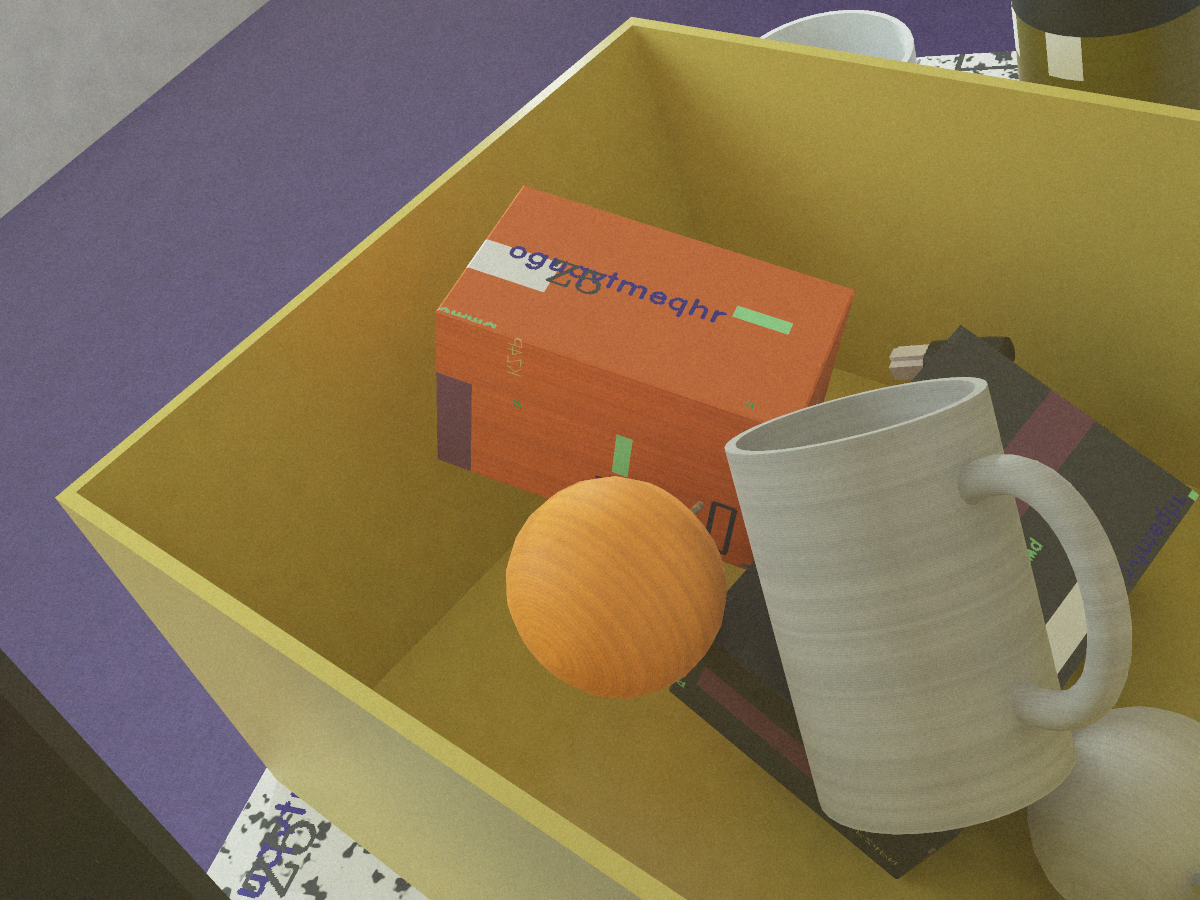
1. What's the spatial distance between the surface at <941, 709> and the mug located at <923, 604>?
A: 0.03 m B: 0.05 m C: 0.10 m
A
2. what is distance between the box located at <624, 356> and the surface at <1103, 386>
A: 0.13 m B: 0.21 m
B
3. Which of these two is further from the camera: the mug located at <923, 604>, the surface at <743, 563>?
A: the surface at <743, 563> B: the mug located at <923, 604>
A
